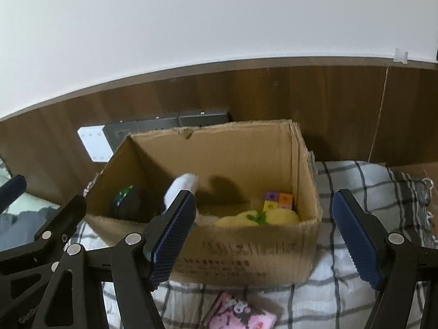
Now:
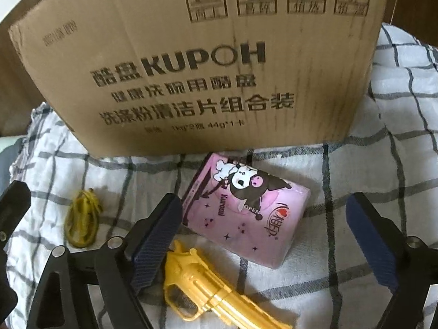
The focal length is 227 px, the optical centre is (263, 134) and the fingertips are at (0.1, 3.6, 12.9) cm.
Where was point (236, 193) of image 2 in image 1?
[236, 315]
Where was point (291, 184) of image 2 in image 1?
[265, 312]
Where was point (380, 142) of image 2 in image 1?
[328, 284]
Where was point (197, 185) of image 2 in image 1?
[215, 308]
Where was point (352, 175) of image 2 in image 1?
[307, 303]
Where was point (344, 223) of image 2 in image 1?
out of view
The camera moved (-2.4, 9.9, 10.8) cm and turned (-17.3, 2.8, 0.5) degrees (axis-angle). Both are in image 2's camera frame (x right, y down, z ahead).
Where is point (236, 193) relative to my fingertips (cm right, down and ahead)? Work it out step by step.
Same point in image 1: (236, 315)
Lens distortion: too large to triangulate
Depth: about 13.2 cm
Right of the camera: about -1.6 cm
Down from the camera: about 3.6 cm
From the fingertips = (right, down, depth) - fingertips = (-1.6, 3.6, 13.2) - (0.1, 3.6, 12.9) = (-1.7, 0.0, 0.3) cm
Is that point where the fingertips would close? yes
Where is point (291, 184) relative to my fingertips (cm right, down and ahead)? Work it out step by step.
Same point in image 1: (265, 312)
Lens distortion: too large to triangulate
Depth: about 13.4 cm
Right of the camera = (x - centre x) * depth / focal length = (291 - 263) * 13.4 / 227 = 1.7 cm
Down from the camera = (y - centre y) * depth / focal length = (184 - 134) * 13.4 / 227 = 3.0 cm
From the fingertips = (right, down, depth) - fingertips = (1.7, 3.0, 13.4) - (0.1, 3.6, 12.9) = (1.6, -0.6, 0.5) cm
Is that point where the fingertips would close? maybe
